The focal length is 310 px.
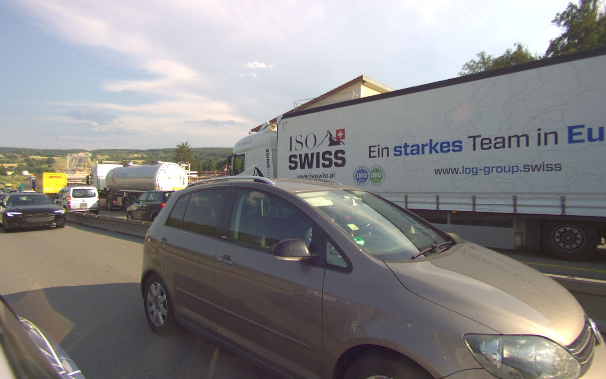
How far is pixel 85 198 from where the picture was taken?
19.0 m

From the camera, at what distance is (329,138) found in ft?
32.3

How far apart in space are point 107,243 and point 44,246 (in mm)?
1508

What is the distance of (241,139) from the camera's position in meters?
12.8

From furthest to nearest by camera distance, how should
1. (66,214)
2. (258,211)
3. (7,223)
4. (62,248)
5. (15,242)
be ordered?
(66,214) → (7,223) → (15,242) → (62,248) → (258,211)

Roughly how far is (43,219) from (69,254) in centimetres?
673

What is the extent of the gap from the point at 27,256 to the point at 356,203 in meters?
8.01

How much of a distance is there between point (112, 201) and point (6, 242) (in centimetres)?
1458

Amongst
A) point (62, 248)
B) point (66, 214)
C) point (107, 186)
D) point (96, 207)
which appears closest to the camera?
point (62, 248)

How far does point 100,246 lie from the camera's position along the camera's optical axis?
8.45m

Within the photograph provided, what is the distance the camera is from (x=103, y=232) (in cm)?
1160

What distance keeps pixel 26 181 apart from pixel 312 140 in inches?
2908

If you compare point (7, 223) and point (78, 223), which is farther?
point (78, 223)

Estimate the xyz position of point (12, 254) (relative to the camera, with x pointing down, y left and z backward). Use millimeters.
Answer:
(1557, 6935, -7644)

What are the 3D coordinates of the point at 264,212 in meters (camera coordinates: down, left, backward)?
(0.26, 0.38, -3.55)

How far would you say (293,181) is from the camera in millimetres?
3703

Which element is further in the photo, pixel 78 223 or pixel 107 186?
pixel 107 186

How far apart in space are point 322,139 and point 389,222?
7.10 m

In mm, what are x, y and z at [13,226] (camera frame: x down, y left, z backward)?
(1366, 10625, -11737)

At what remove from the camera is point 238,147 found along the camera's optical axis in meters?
12.9

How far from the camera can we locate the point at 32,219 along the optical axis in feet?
39.6

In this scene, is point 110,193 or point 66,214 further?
point 110,193

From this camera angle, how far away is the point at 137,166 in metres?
22.0
